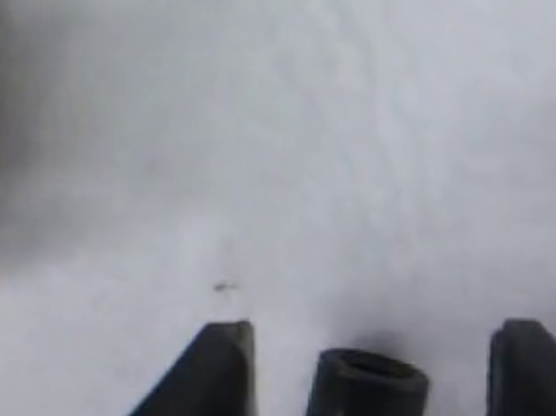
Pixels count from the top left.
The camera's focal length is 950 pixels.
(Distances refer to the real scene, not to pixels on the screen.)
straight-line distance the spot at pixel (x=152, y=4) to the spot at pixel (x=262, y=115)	3 centimetres
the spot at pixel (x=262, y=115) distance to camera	16 centimetres
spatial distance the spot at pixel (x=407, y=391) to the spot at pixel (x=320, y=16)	6 centimetres
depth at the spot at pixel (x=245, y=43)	16 centimetres
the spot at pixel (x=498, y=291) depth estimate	16 centimetres
